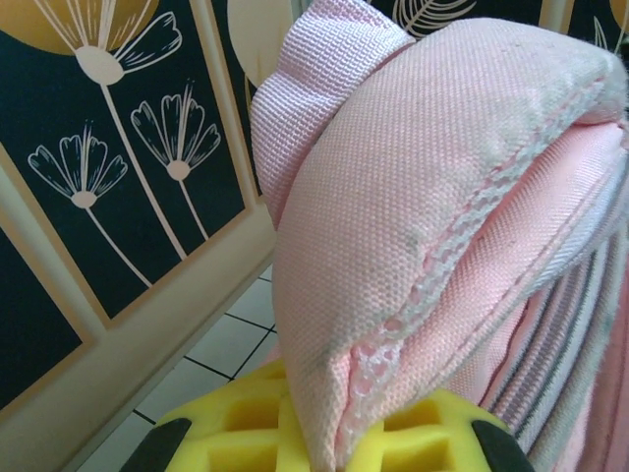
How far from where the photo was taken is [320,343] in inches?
2.41

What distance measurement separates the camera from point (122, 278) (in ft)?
1.758

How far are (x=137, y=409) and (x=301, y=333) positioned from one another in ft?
1.889

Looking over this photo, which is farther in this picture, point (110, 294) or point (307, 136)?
point (110, 294)

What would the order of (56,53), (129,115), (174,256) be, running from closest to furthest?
(56,53) < (129,115) < (174,256)

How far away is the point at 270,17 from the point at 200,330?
1.868ft

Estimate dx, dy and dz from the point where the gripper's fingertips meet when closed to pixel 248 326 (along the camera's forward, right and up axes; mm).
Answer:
(546, -108, -112)

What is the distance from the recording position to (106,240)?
506 mm

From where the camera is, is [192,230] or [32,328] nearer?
[32,328]

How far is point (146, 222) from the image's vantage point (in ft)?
1.823

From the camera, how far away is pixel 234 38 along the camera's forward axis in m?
0.635

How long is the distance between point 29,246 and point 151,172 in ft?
0.589

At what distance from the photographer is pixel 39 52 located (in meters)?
0.404

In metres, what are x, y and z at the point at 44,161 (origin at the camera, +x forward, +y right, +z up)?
(0.426, -0.297, 0.085)

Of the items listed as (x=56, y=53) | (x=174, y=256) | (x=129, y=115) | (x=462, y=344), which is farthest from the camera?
(x=174, y=256)

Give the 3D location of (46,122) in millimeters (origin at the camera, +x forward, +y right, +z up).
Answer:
(421, -291, 127)

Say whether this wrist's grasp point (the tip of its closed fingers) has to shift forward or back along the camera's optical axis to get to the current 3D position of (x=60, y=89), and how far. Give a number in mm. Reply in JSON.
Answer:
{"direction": "forward", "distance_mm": 333}

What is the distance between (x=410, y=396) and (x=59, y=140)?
498 millimetres

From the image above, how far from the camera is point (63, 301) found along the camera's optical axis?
0.470 m

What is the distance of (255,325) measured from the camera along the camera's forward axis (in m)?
0.640

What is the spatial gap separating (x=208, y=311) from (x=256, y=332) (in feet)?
0.353

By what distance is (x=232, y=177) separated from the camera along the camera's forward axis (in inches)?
27.24

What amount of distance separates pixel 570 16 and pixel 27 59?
72.2 centimetres

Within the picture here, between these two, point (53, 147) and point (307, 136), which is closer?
point (307, 136)

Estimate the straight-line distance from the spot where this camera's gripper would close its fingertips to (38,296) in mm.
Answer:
475

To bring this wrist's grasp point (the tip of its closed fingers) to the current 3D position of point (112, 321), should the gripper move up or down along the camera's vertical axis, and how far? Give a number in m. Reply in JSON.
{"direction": "down", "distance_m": 0.080}

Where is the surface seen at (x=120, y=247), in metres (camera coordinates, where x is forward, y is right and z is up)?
(0.525, -0.261, -0.012)
